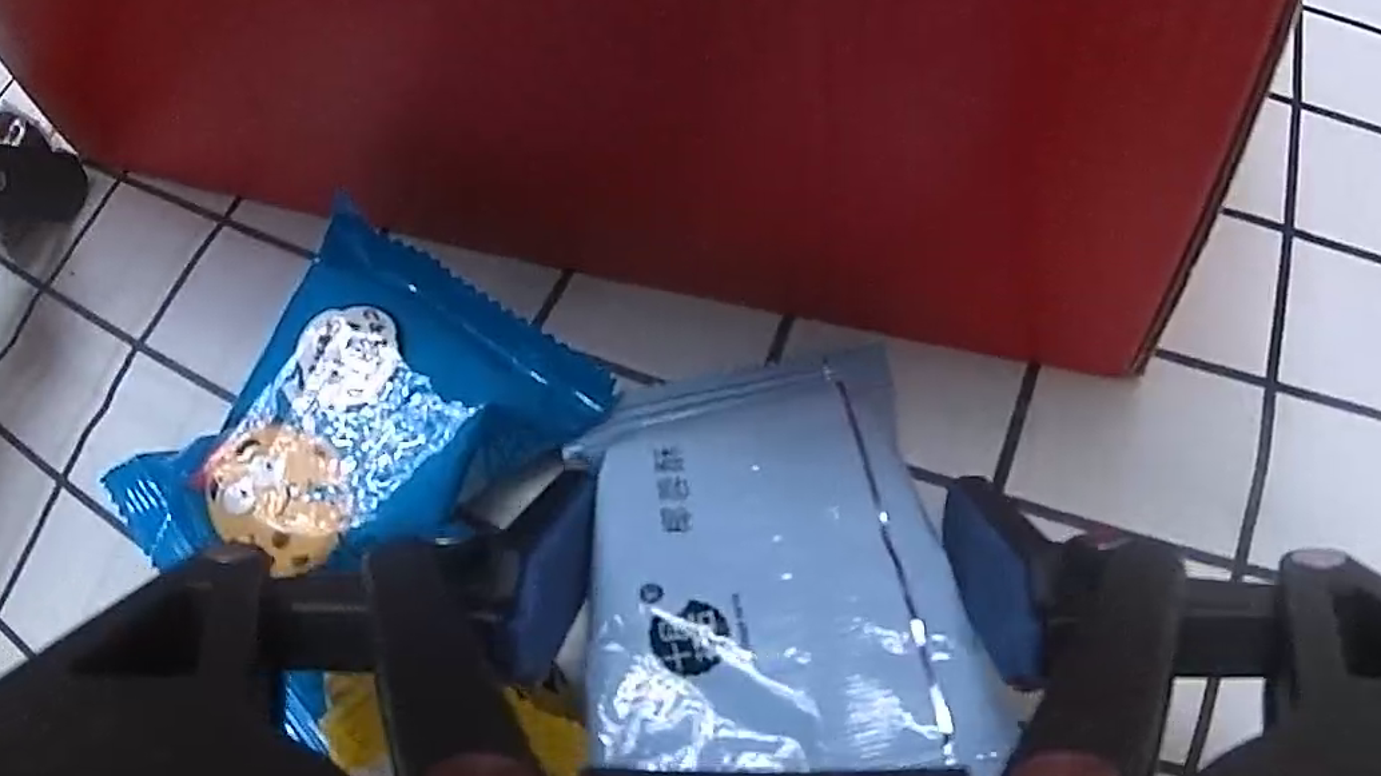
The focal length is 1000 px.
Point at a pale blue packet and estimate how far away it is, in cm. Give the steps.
Location: (780, 616)
Edges: (590, 606), (949, 571)
Span in the image = √((949 − 590)² + (606 − 571)²) = 361 px
Physical span ≈ 4.6 cm
Distance = focal length × physical span / span in the image = 1000 × 4.6 / 361 = 12.7 cm
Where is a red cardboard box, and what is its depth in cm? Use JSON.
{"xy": [928, 116], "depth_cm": 12.5}
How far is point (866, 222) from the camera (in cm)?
15.3
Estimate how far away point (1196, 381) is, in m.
0.178
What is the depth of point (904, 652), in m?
0.111
